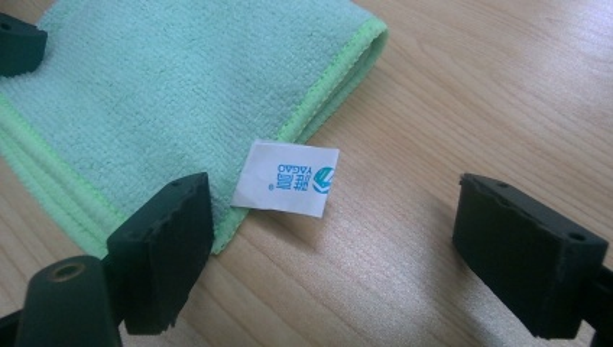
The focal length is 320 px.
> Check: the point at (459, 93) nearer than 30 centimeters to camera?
Yes
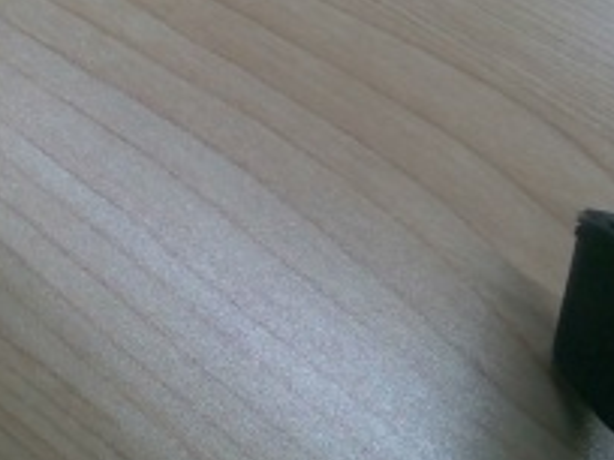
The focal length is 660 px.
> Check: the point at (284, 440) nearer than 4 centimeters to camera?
No
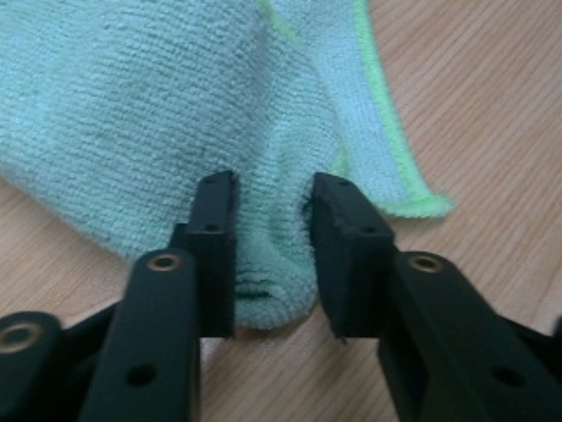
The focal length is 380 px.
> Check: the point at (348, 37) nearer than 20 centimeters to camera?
Yes
